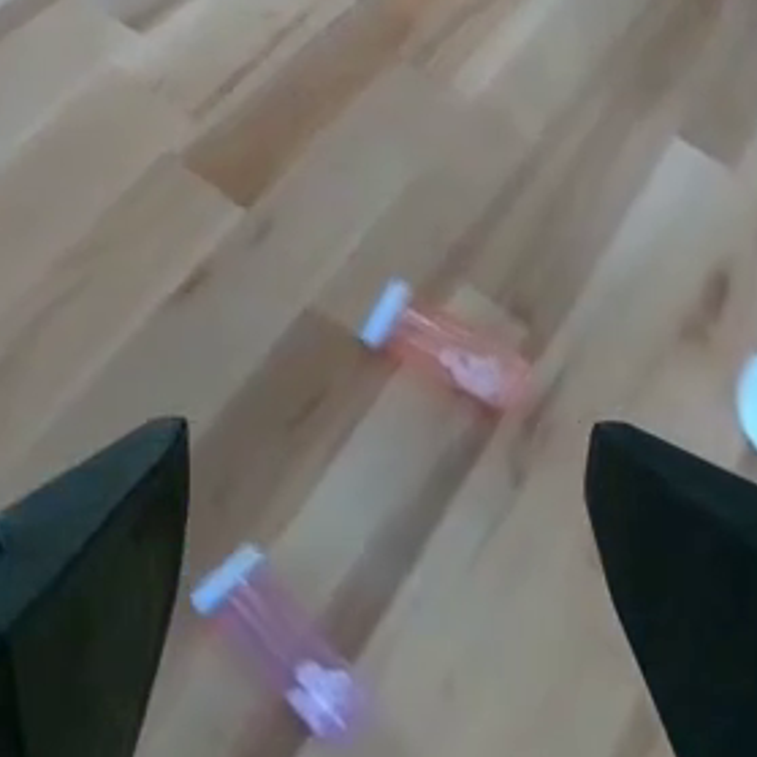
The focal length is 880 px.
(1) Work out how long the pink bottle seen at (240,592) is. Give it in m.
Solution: ~0.068m
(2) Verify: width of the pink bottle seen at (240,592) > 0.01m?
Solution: Yes
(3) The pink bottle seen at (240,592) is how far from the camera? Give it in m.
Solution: ~0.293m
